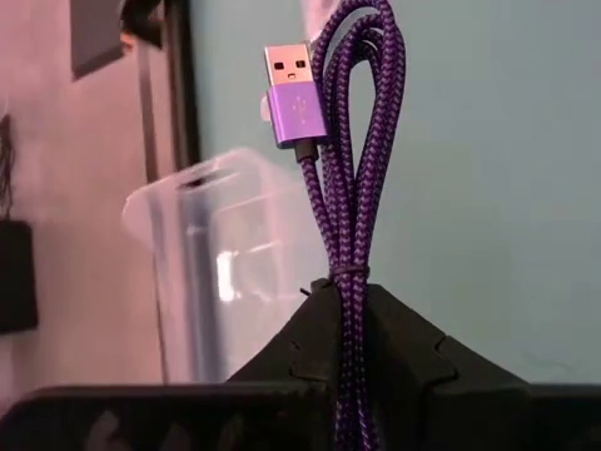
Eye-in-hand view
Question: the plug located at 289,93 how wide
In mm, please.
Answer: About 12 millimetres across.

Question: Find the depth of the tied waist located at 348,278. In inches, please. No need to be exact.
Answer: Approximately 4 inches.

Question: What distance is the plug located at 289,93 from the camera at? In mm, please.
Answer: Close to 105 millimetres.

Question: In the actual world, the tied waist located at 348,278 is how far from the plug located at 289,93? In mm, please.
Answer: It's about 50 millimetres.

